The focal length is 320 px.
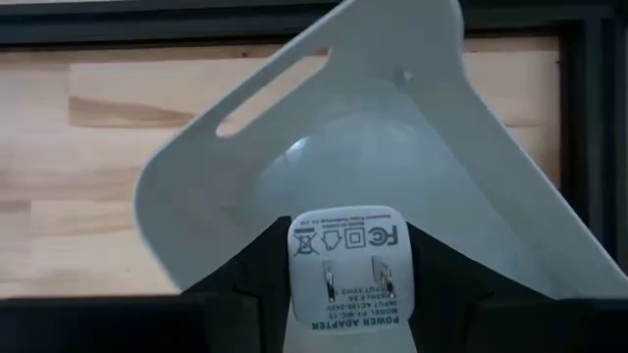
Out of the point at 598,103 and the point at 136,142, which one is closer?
the point at 598,103

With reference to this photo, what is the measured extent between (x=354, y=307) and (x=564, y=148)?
0.17m

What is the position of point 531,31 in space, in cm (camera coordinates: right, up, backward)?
(12.4, 8.4, -18.1)

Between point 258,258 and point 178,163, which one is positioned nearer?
point 258,258

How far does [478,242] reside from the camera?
0.599 feet

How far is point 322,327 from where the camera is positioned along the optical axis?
80 mm

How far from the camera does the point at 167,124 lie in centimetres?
20.0

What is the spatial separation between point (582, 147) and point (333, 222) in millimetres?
161

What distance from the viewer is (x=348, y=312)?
0.08 metres

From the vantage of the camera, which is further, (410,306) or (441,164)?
(441,164)

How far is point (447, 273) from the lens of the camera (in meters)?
0.07

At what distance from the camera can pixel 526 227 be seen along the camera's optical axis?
0.17m

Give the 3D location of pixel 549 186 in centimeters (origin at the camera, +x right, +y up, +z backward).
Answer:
(9.6, -0.3, -13.0)

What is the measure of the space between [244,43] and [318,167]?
89 millimetres

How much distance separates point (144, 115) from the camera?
0.660 feet

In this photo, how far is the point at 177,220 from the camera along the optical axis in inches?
5.37

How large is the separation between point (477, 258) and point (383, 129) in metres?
0.09

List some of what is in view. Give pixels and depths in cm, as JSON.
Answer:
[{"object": "white power adapter", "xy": [345, 257], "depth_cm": 8.1}]
